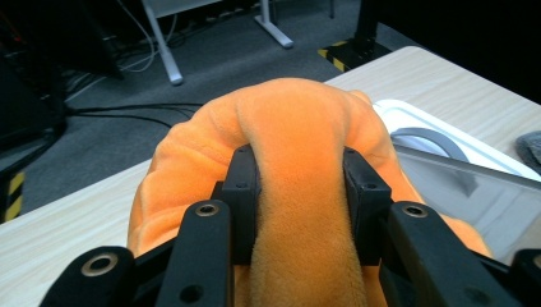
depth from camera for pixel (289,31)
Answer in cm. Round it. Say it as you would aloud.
one hundred ninety-six centimetres
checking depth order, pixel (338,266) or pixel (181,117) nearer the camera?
pixel (338,266)
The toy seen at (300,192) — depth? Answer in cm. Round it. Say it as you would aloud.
nine centimetres
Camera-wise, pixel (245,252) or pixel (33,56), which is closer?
pixel (245,252)
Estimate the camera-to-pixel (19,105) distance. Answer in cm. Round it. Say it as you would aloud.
one hundred twenty-four centimetres
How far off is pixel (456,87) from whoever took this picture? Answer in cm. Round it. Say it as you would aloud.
forty-seven centimetres
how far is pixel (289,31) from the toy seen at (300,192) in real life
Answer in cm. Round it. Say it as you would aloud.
two hundred eight centimetres
